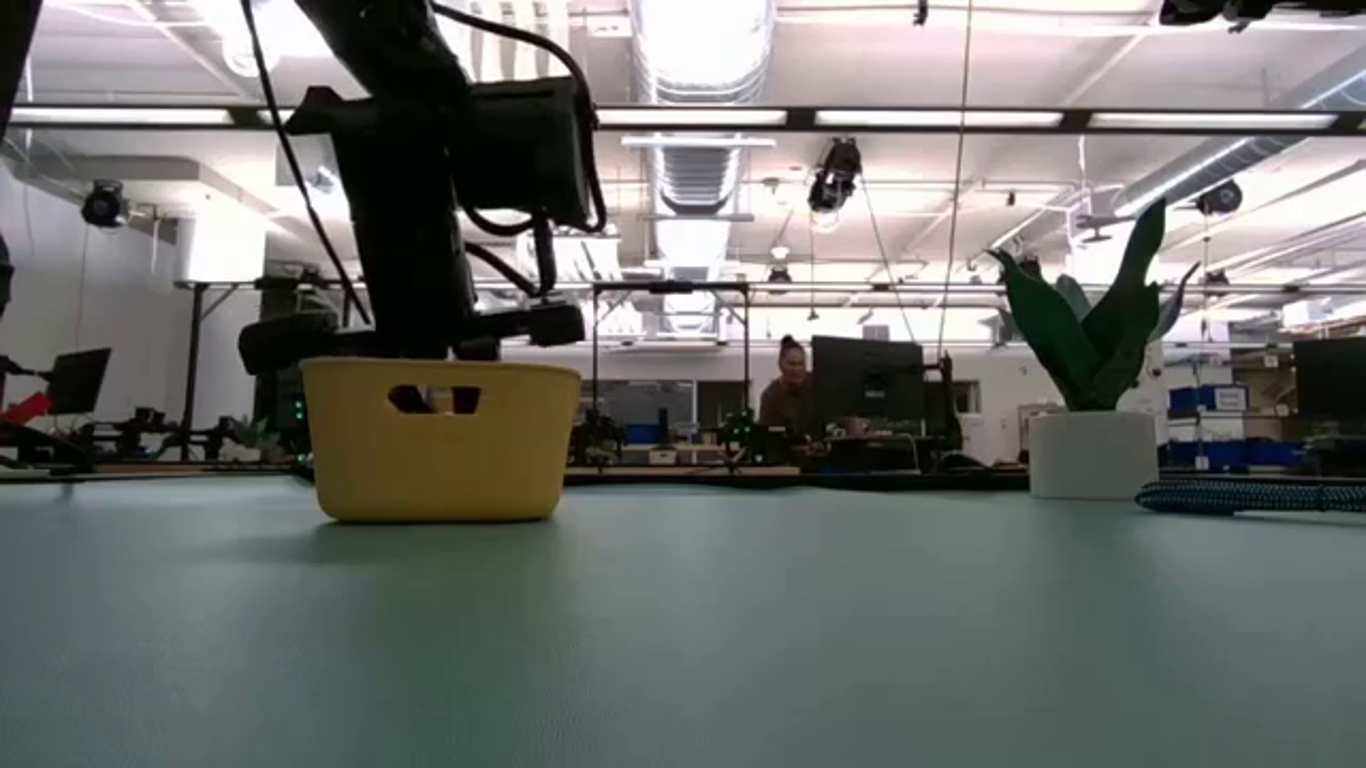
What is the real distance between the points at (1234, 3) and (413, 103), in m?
0.438
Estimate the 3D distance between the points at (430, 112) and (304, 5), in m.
0.077
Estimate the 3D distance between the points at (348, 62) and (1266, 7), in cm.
48.5
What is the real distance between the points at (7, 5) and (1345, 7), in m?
0.683
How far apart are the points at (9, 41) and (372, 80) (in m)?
0.226
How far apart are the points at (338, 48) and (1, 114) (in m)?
0.222
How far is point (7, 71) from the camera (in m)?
0.401
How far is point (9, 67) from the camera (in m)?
0.402
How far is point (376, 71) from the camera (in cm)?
36.3
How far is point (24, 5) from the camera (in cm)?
40.4
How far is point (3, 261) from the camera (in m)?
0.403
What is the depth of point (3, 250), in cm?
40.1
